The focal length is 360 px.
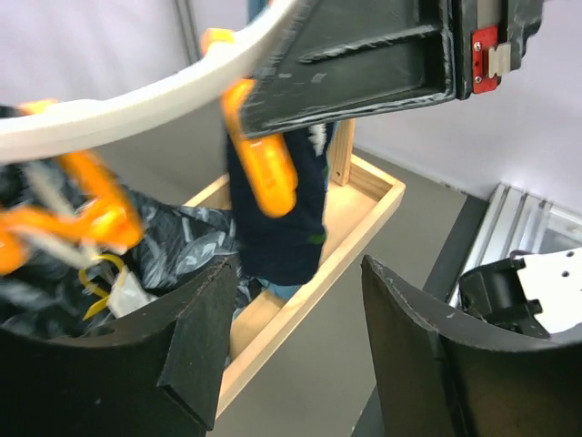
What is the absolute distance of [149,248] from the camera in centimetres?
44.3

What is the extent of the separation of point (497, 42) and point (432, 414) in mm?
109

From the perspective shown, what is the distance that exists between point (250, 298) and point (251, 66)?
40.3cm

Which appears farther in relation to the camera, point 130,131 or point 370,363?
point 370,363

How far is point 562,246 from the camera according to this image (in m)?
0.56

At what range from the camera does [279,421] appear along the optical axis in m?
0.41

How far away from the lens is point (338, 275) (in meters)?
0.52

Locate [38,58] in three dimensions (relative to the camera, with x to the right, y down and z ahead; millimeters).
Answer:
(-442, -275, 604)

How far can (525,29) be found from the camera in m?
0.11

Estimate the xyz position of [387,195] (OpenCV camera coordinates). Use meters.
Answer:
(0.145, -0.037, 0.558)

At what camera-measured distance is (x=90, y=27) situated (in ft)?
2.13

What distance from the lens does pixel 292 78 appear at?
13.1 cm

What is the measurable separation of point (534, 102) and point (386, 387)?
56.9 centimetres

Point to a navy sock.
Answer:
[277,228]

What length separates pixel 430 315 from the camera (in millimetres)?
85

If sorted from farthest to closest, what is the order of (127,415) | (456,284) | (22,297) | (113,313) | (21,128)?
(456,284) > (113,313) > (22,297) > (21,128) > (127,415)

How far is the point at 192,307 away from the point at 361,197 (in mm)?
541

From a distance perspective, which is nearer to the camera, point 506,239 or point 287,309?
point 287,309
